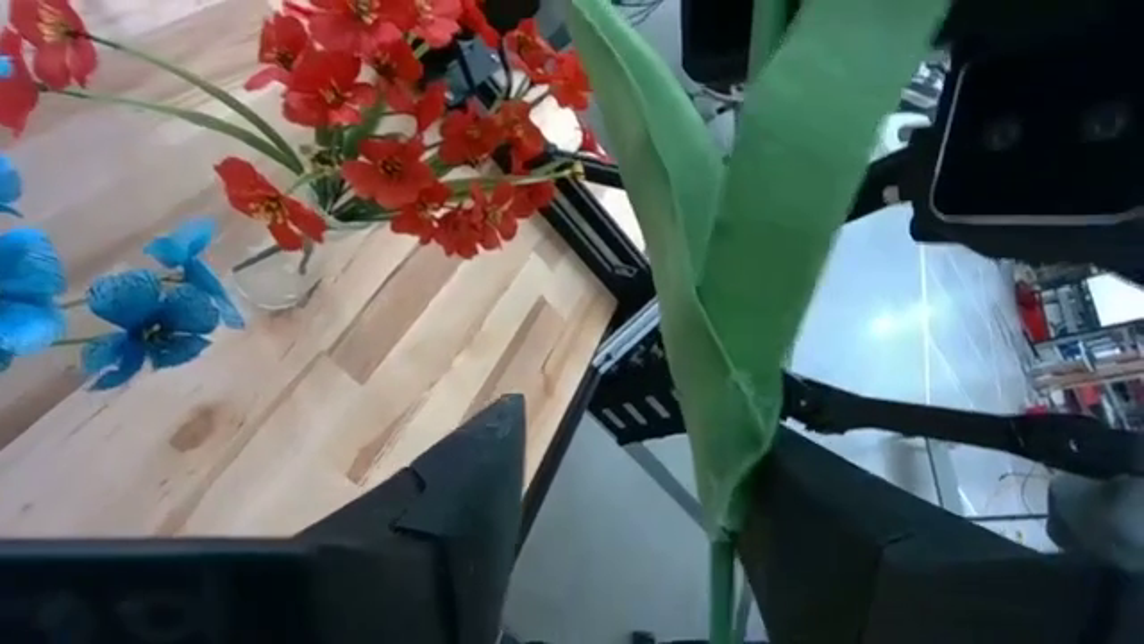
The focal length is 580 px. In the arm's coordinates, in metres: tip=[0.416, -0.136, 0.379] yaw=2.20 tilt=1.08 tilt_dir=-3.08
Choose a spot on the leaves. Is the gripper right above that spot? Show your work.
Leaves: pixel (726, 519)
Spot straight below the gripper: (154, 566)
Gap right in the image ~ 0.005 m
Gap up in the image ~ -0.019 m, ignoring height (the point only appears above the landing spot because of the viewpoint)
Image right, in the arm's axes = (cos(yaw), sin(yaw)) = (cos(2.20), sin(2.20)) = (-0.589, 0.808)
Image up, in the arm's axes = (-sin(yaw), cos(yaw)) = (-0.808, -0.589)
Move = gap right * image right + gap up * image up = 0.005 * (-0.589, 0.808) + (-0.019) * (-0.808, -0.589) = (0.012, 0.015) m
Target = tip + move = (0.416, -0.136) + (0.012, 0.015) = (0.428, -0.121) m
Length of the move = sqrt(0.012**2 + 0.015**2) = 0.019 m
Lined up (within 0.02 m)? 0.019 < 0.02, so yes
